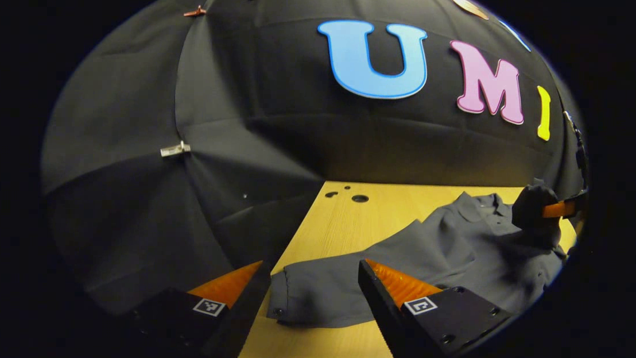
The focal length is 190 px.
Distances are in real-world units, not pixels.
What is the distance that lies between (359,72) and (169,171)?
25.66 inches

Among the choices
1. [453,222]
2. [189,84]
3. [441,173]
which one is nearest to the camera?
[453,222]

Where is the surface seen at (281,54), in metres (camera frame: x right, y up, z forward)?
(-0.108, 0.434, 0.433)

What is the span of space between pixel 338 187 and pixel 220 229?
1.582ft

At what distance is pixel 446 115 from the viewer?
0.44m

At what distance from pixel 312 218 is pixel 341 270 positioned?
9.00 inches

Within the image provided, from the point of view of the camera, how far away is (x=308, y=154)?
64.3 cm

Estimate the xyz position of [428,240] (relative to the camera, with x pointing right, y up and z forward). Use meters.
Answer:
(0.221, -0.138, 0.300)

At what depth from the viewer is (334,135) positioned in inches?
22.74

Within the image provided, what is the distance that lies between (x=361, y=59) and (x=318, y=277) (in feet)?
1.96

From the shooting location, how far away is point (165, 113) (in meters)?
0.39

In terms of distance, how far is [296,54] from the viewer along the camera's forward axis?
1.408 ft

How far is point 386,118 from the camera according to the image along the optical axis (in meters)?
0.50

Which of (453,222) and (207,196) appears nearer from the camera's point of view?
(453,222)

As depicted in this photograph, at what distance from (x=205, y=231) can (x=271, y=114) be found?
0.52 meters

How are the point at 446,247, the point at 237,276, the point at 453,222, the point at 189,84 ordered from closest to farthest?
the point at 237,276
the point at 446,247
the point at 453,222
the point at 189,84

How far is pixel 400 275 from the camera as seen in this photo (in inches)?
4.12

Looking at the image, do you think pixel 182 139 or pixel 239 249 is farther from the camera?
pixel 239 249

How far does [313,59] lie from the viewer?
1.415 feet

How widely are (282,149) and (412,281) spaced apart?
61.0cm

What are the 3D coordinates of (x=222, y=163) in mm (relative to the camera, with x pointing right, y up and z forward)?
(-324, 61, 563)

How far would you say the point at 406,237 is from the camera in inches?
12.85

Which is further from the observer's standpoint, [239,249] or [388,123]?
[239,249]
